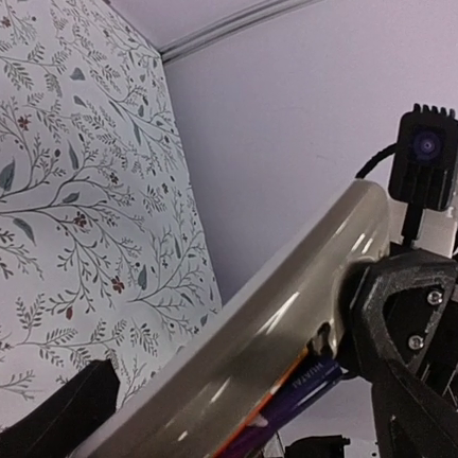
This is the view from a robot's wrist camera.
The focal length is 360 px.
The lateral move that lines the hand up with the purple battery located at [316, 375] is 0.02 m right.
